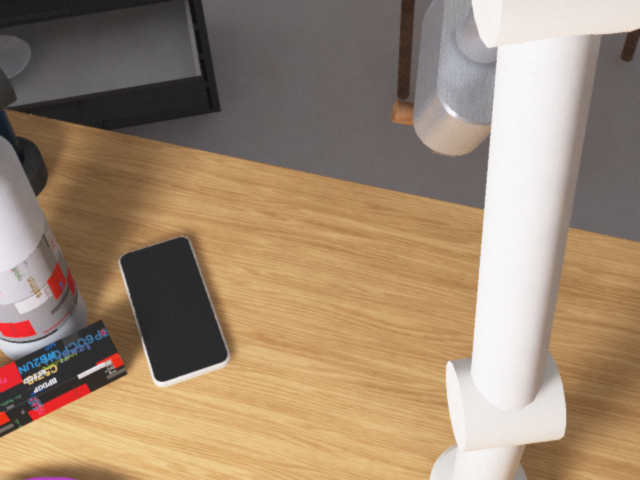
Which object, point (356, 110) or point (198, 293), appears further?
point (356, 110)

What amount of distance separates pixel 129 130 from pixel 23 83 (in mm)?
331

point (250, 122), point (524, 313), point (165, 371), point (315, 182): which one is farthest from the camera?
point (250, 122)

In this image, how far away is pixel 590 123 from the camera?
2186 mm

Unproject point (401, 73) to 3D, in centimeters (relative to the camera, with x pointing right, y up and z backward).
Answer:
(18.1, 37.0, -217.6)

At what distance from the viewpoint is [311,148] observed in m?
2.17

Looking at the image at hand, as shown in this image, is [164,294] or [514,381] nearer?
[514,381]

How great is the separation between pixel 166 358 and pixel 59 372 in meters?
0.10

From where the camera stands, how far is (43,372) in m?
0.86

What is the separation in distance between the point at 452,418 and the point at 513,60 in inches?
12.10

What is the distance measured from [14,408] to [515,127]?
21.83 inches

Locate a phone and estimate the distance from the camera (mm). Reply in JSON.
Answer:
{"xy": [173, 311], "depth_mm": 929}

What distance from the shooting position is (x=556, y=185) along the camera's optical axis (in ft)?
1.63

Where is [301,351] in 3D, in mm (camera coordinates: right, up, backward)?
(-17, -104, -910)

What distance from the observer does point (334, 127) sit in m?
2.21

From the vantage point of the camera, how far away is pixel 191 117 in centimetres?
223.6

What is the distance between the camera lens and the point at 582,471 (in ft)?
2.74

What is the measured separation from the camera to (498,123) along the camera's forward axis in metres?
0.49
